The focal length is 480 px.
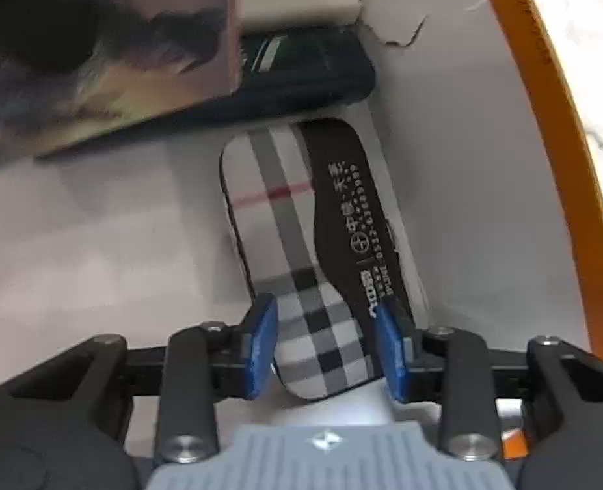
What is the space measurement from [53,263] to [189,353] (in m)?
0.13

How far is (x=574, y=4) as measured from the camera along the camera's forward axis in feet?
0.83

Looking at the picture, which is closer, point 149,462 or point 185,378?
point 149,462

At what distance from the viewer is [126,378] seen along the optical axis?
87 millimetres

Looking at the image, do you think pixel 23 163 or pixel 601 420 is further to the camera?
pixel 23 163

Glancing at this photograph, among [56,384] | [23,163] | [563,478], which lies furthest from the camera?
[23,163]

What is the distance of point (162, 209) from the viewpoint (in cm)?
19.8

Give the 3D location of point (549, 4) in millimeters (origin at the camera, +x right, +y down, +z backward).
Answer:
(154, -148, -246)

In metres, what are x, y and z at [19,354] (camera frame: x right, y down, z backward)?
(-0.123, 0.050, -0.182)

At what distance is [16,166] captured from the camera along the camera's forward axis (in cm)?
18.5

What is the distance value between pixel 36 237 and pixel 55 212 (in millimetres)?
14

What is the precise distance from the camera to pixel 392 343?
0.345 ft

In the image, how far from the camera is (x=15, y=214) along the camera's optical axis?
184 mm

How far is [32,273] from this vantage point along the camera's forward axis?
0.608 feet

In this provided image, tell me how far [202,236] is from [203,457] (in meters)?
0.15

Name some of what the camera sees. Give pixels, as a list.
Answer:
- plaid glasses case (293, 249)

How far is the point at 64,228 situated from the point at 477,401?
17.8 centimetres

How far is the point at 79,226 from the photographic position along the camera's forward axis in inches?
7.50
